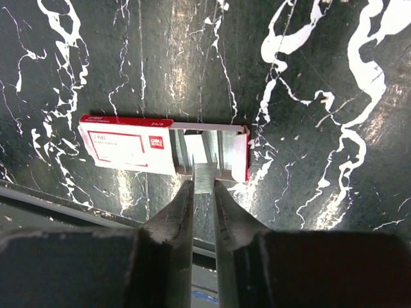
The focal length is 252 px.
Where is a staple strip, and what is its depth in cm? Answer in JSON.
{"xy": [205, 174], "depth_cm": 14.8}
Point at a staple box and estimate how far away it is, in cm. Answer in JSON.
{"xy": [129, 147], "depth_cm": 17.5}
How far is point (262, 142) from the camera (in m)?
0.16
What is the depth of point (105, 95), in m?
0.17
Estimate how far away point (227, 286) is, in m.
0.06
